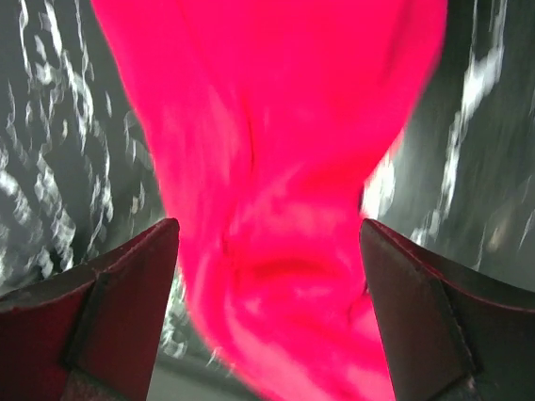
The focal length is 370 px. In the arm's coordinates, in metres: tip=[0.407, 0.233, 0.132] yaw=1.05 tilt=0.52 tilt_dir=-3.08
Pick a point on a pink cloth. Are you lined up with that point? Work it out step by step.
Pink cloth: at (275, 67)
Going straight down, the gripper lands at: (321, 137)
Error right in the picture ≈ -0.032 m
Error up in the picture ≈ 0.045 m
Picture right, in the arm's axes = (cos(yaw), sin(yaw)) = (cos(1.05), sin(1.05)) = (0.498, 0.867)
Picture up, in the arm's axes = (-sin(yaw), cos(yaw)) = (-0.867, 0.498)
Move = error right * picture right + error up * picture up = -0.032 * (0.498, 0.867) + 0.045 * (-0.867, 0.498) = (-0.055, -0.005) m
Target = tip + move = (0.407, 0.233) + (-0.055, -0.005) = (0.352, 0.228) m
Distance to move = sqrt((-0.055)^2 + (-0.005)^2) = 0.055 m
Lined up (within 0.02 m)? 0.055 >= 0.02, so no
